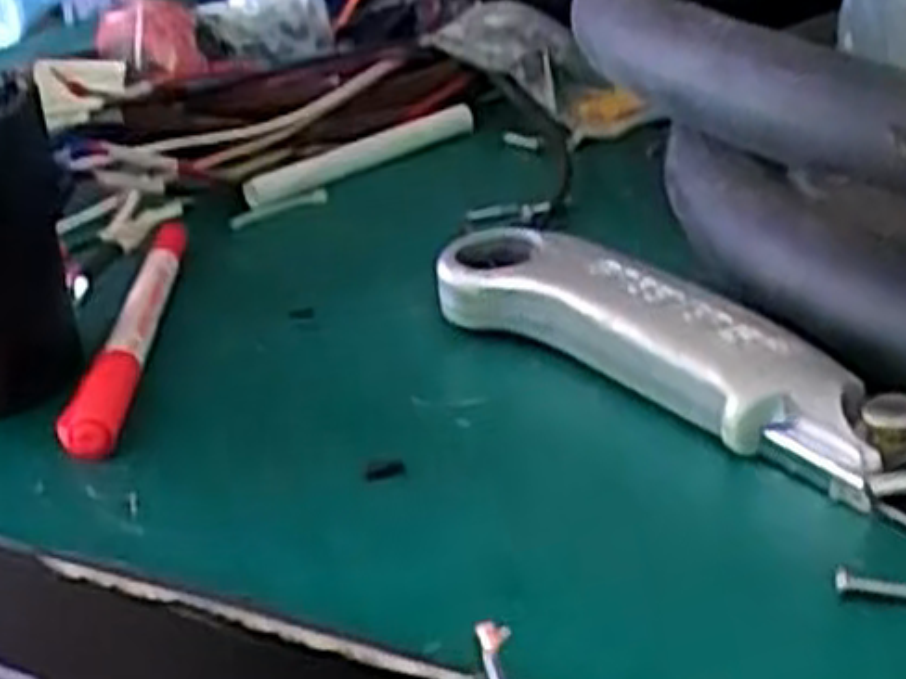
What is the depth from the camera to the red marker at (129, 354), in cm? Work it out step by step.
Edge pixels: (186, 228), (71, 458)
Actual span across the view ~ 7.1 cm
Span in the image = sqrt((186 - 71)**2 + (458 - 228)**2) = 257 px
Focal length ~ 1450 px
Depth = focal length * actual span / span in the image = 1450 * 7.1 / 257 = 40.1 cm
